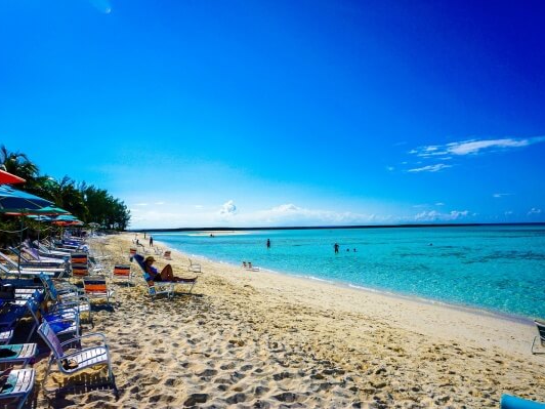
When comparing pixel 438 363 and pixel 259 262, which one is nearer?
pixel 438 363

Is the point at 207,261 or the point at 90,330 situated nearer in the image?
the point at 90,330

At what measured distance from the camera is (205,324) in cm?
679

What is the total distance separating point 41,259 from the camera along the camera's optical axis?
42.7 feet

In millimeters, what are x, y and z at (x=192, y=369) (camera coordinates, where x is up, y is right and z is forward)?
(-2237, -1091, 4597)

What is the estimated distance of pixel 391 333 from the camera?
809 cm

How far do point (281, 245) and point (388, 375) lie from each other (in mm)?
61096

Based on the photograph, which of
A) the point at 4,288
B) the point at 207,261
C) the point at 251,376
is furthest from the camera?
the point at 207,261

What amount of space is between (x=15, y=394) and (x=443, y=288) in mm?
19747

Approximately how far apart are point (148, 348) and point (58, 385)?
141 cm

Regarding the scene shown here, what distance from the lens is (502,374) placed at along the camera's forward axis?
596 centimetres

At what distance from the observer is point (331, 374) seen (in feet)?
15.8

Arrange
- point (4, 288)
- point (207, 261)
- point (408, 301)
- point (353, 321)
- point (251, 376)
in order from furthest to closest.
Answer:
point (207, 261) > point (408, 301) > point (353, 321) > point (4, 288) > point (251, 376)

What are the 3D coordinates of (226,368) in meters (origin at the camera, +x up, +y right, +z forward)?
(-2.29, -0.64, 4.74)

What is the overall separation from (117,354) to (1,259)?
429 inches

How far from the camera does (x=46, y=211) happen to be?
10.8m

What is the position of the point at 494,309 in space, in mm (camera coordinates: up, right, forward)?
(-4249, 8993, 14037)

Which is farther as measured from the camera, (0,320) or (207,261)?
(207,261)

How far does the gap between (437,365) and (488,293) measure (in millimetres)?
13764

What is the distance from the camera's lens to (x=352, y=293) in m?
16.0

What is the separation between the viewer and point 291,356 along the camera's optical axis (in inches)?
213

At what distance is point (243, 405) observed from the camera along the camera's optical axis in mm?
3825

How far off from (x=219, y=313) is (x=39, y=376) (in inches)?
163
